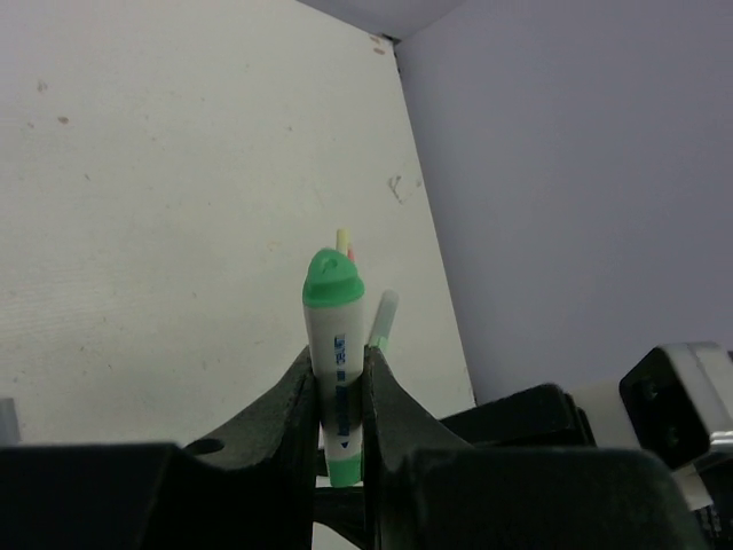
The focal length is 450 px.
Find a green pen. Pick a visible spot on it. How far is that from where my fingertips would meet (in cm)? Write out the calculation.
Where the fingertips would meet: pixel (348, 352), depth ~ 14.8 cm
Green pen: pixel (335, 332), depth ~ 10.9 cm
Forward = object depth - fingertip depth = 10.9 - 14.8 = -3.9 cm
Right of the fingertips ~ -0.1 cm
Down from the fingertips ~ -1.1 cm
Distance = sqrt(forward**2 + right**2 + down**2) = sqrt((-3.9)**2 + (-0.1)**2 + (-1.1)**2) = 4.1 cm
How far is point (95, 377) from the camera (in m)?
0.338
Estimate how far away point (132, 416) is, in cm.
35.3
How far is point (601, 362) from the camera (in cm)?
68.8
